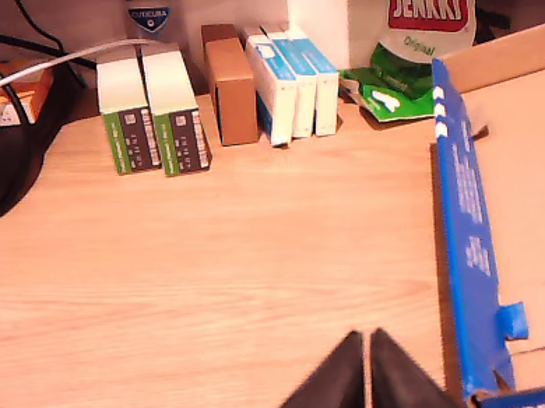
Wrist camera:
The scene depth at point <266, 235> is 396 millimeters.
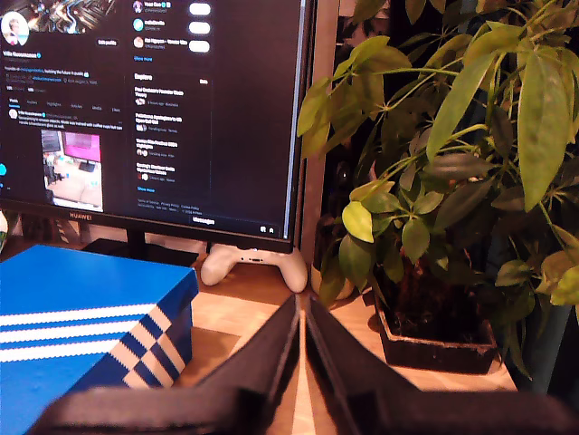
The scene depth at point <157, 80> is 462 millimeters.
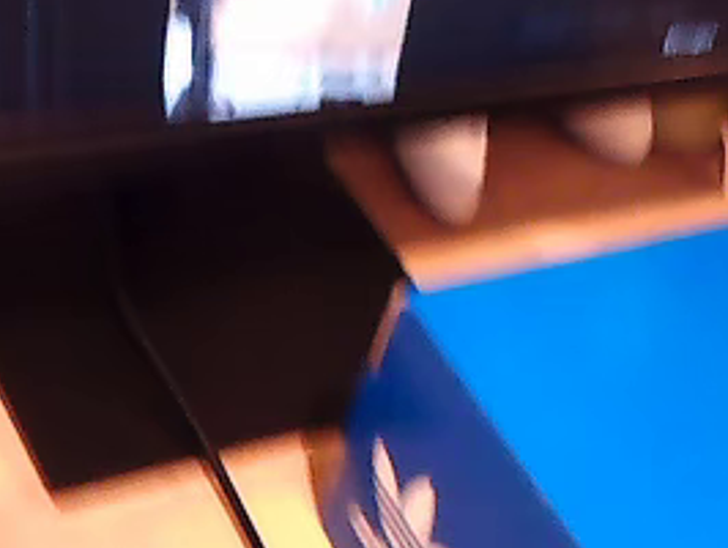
The scene depth at point <707, 113> is 671 millimeters.
